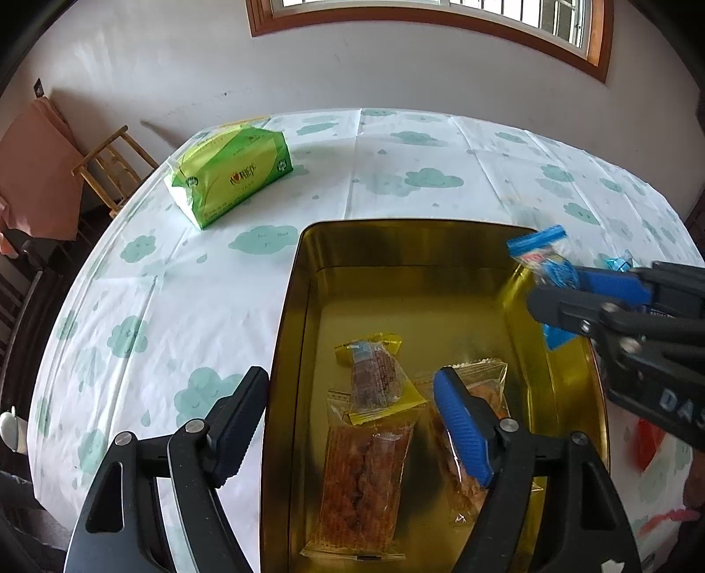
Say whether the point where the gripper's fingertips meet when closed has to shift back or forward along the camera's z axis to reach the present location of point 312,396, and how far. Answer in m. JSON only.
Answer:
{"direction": "forward", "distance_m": 0.028}

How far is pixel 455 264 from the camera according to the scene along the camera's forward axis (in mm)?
199

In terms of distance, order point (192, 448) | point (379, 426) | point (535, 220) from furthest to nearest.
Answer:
point (535, 220) > point (379, 426) > point (192, 448)

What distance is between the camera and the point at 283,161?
10.95 inches

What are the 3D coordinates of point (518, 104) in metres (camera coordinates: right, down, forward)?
(0.708, -0.827, 0.757)

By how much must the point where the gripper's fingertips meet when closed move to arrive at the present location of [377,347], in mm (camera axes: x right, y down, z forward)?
(15, -9, 15)

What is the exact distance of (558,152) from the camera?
345 mm

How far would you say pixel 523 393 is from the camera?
14.9 cm

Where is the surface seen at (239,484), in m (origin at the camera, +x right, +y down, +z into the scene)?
(-0.069, 0.113, 0.128)

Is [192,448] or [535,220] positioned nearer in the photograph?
[192,448]

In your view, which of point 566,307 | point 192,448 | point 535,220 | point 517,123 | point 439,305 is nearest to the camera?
point 192,448

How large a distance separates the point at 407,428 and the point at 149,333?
0.22 metres

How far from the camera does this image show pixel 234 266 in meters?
0.22

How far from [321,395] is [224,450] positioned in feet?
0.31

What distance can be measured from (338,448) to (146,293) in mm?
231

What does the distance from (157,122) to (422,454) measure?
1.69m

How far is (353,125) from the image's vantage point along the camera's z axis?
1.214ft

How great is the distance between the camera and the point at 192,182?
0.747 feet

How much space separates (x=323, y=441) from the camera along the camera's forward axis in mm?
143

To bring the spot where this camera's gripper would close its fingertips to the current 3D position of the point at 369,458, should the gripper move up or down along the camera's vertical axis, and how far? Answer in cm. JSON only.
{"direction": "down", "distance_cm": 4.5}

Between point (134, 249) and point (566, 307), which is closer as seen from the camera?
point (566, 307)

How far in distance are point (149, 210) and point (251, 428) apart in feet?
1.21

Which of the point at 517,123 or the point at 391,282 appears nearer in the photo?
the point at 391,282

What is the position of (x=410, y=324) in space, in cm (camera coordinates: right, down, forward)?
(4.1, 1.7, 18.2)

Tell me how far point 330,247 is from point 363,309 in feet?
0.16

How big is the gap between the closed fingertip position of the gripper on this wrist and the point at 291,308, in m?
0.04

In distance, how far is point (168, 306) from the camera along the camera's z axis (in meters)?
0.20
